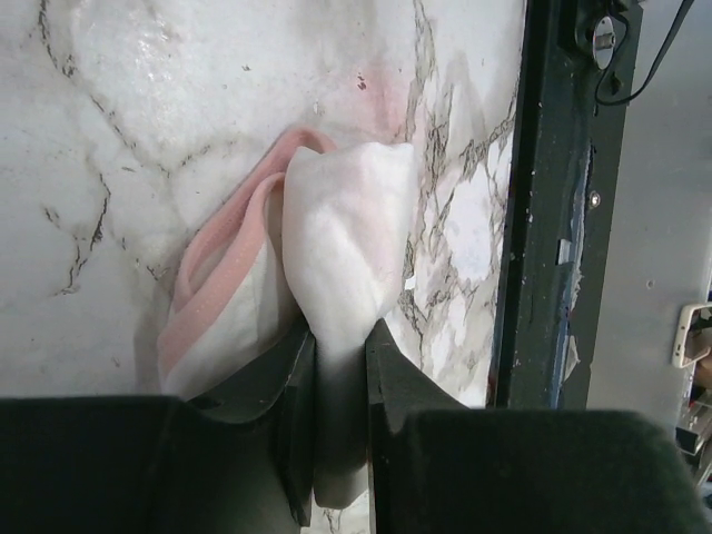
1. Out of the spot at pixel (628, 40) and the spot at pixel (570, 58), which is closer in?
The spot at pixel (570, 58)
2. Estimate depth: the spot at pixel (477, 172).
Approximately 8.2 in
3. distance from camera to the spot at pixel (565, 42)?
Approximately 9.6 in
4. In the actual world, the spot at pixel (188, 435) is how far from the spot at pixel (219, 177)?
Approximately 3.8 in
5. What is the distance between the camera and the spot at pixel (188, 435)?
Approximately 1.6 in
6. Roughly how far is the spot at pixel (628, 40) from the spot at pixel (477, 172) in the actual scene?
Approximately 7.6 in
7. From the camera, how far is the spot at pixel (322, 156)?
Approximately 4.8 in
8. Estimate, in the real 3D scene, the distance from the spot at pixel (570, 58) to the spot at pixel (565, 42).
Approximately 0.4 in
